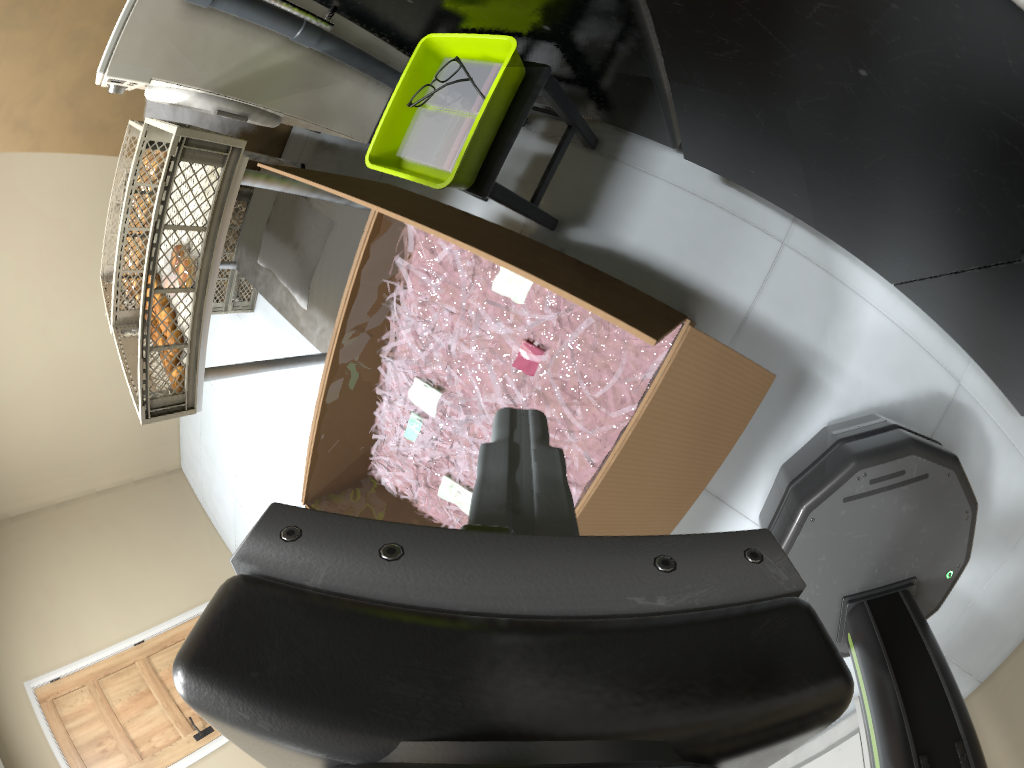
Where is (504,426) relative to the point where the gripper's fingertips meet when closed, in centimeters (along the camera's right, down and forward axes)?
(-0.6, -0.4, -2.0)

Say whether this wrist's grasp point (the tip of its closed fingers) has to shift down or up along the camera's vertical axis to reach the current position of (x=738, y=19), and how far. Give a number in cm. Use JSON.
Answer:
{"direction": "up", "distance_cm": 35.3}

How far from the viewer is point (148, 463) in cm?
240.8

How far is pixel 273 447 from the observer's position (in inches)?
69.37

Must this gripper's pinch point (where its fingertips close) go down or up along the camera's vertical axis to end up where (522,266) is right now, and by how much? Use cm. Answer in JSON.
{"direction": "up", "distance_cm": 9.3}

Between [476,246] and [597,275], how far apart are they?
0.530 feet

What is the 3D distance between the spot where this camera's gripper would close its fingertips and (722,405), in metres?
0.426

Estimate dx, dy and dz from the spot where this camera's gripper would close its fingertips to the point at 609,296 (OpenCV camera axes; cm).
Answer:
(6.7, -8.1, 11.6)

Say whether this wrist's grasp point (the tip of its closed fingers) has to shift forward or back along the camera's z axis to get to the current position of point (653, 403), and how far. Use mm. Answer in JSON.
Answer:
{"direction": "forward", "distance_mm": 272}

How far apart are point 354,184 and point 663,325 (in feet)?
1.184

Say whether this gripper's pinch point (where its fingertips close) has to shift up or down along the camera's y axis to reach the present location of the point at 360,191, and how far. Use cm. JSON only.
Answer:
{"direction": "up", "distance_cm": 20.6}

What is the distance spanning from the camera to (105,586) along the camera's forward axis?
58.94 inches

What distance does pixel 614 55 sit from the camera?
1.581 ft

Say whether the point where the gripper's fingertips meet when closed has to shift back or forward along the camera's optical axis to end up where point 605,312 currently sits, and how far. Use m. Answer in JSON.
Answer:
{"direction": "forward", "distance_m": 0.055}

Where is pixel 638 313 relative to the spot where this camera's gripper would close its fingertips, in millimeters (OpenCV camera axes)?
(83, -67, 101)

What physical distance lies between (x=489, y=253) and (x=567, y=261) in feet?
0.515

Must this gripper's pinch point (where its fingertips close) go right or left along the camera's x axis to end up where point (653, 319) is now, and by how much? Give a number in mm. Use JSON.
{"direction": "right", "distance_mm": 96}

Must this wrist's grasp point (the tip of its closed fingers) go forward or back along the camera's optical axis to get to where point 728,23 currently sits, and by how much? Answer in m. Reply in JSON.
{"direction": "forward", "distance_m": 0.071}

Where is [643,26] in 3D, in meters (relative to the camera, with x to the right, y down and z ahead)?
(0.176, -0.478, 0.370)

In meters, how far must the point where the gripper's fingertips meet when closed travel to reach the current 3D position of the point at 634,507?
0.429
